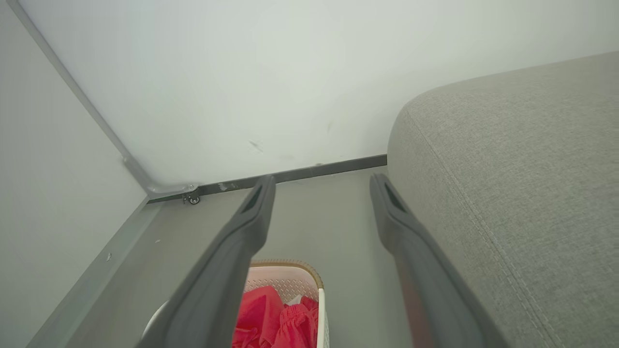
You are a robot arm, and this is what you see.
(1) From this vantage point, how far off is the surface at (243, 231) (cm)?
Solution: 8.0 cm.
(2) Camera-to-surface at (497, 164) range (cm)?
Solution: 25.1 cm.
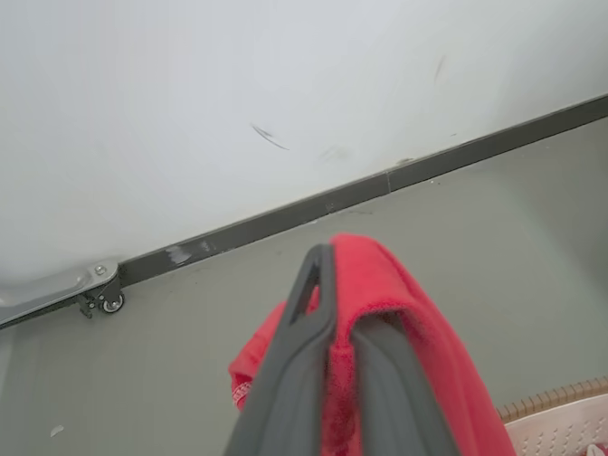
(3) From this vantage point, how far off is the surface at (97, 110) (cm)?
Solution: 58.0 cm.
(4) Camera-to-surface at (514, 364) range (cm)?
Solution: 50.5 cm.
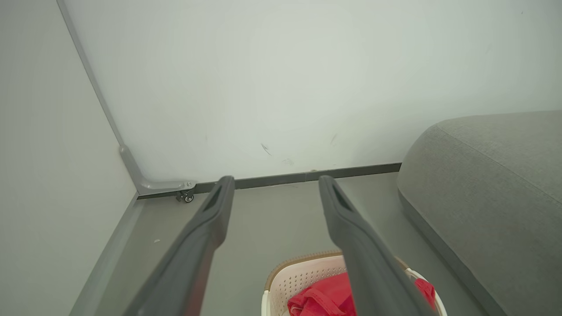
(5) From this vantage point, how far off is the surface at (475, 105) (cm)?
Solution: 86.0 cm.
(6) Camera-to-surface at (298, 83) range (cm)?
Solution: 72.4 cm.
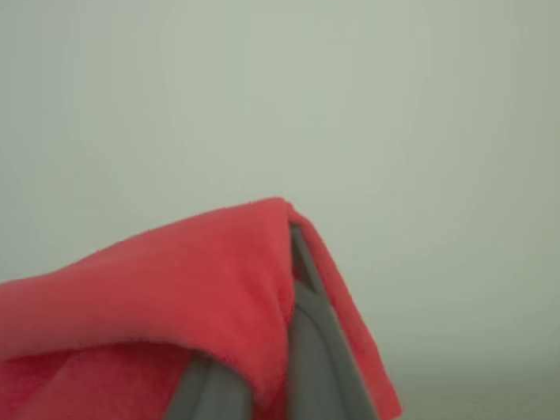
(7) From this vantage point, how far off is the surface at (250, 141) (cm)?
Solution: 73.2 cm.
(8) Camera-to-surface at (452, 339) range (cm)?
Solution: 95.5 cm.
